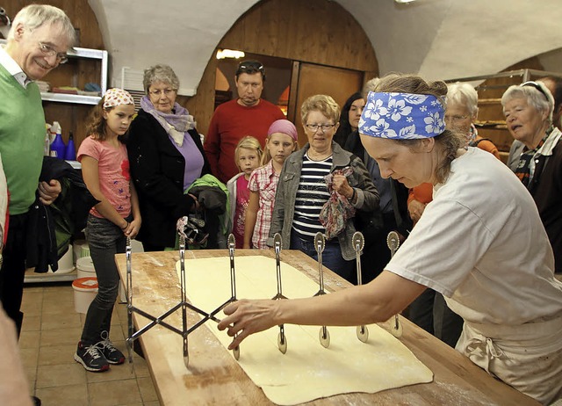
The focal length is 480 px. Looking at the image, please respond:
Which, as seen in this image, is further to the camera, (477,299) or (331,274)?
(331,274)

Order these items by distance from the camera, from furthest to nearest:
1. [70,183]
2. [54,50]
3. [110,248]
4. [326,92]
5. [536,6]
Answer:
[326,92], [536,6], [110,248], [70,183], [54,50]

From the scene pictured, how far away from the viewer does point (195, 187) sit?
282cm

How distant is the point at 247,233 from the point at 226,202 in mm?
229

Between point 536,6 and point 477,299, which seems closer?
point 477,299

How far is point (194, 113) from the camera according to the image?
4.71 metres

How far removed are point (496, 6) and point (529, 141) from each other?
2.32 m

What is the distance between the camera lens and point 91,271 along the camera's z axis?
12.0 feet

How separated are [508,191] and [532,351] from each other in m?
0.44

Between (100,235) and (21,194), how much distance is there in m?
0.75

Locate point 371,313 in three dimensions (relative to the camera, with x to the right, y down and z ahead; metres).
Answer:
(0.22, 0.27, 1.15)

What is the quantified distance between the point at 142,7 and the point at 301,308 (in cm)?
336

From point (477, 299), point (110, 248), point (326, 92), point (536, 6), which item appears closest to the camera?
point (477, 299)

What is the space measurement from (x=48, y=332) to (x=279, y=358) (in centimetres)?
252

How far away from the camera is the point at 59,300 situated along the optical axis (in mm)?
3830

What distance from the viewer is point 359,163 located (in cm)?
258

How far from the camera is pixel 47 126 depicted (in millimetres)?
3840

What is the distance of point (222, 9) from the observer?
4035 mm

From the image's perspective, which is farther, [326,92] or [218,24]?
[326,92]

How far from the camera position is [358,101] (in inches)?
126

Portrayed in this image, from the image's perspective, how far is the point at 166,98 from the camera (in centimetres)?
279

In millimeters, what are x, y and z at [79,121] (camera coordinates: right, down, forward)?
(-1863, -751, 4398)

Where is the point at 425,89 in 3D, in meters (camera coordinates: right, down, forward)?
(0.38, -0.30, 1.24)
